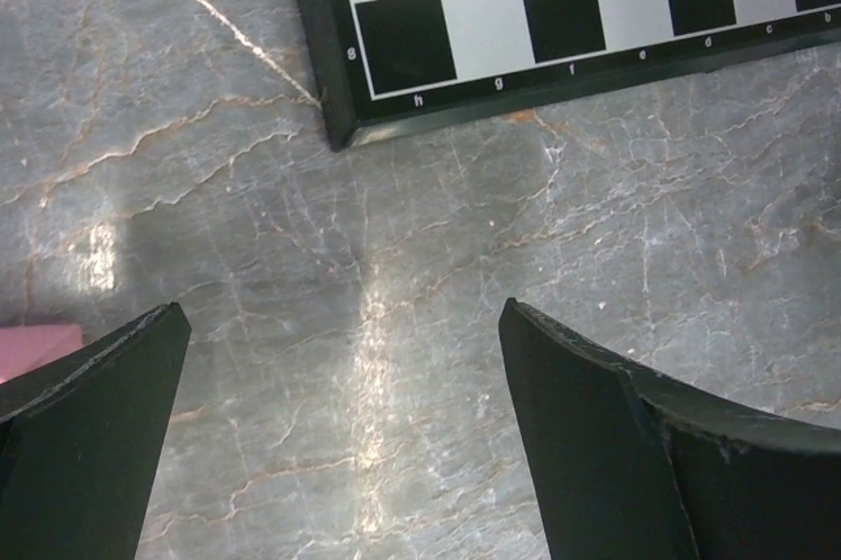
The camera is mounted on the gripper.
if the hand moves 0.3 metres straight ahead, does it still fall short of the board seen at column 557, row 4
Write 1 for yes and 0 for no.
0
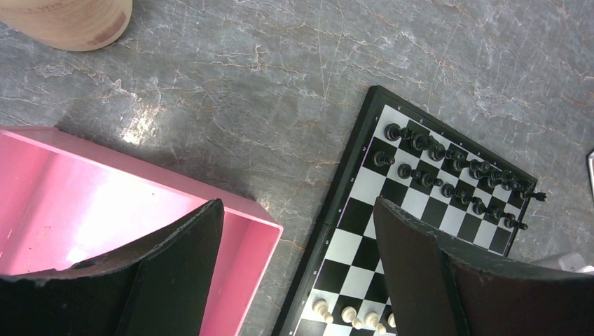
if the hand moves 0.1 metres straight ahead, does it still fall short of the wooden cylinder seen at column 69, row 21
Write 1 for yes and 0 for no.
0
